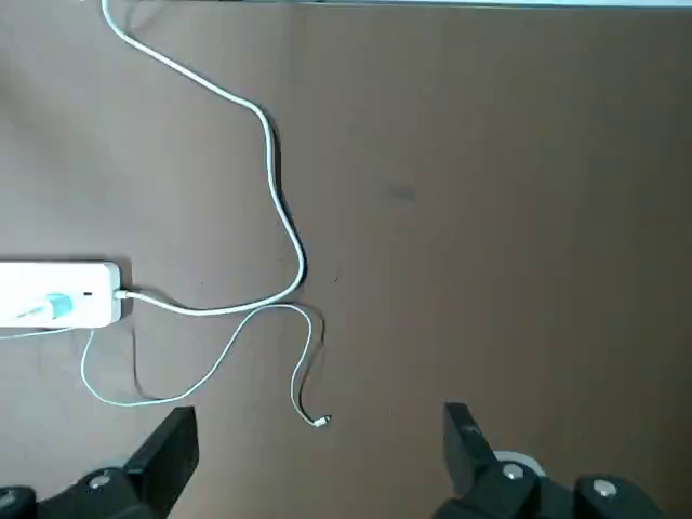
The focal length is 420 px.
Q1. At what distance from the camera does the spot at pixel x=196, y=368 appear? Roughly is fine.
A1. approximately 61 cm

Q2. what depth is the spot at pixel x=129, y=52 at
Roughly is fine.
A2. approximately 57 cm

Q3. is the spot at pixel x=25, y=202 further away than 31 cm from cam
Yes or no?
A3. yes

